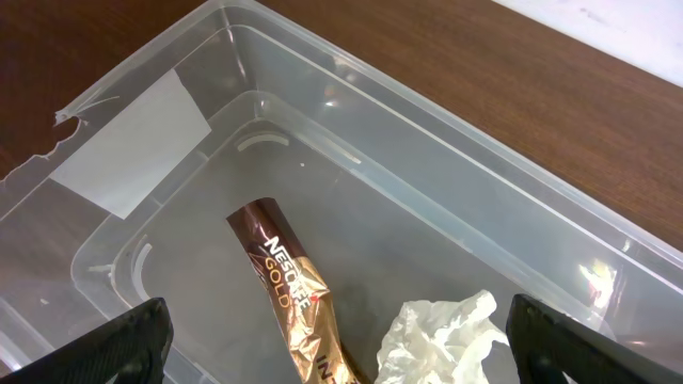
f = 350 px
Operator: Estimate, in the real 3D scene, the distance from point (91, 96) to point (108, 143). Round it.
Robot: 3 cm
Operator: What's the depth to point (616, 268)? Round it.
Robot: 18 cm
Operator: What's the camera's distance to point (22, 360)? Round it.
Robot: 20 cm
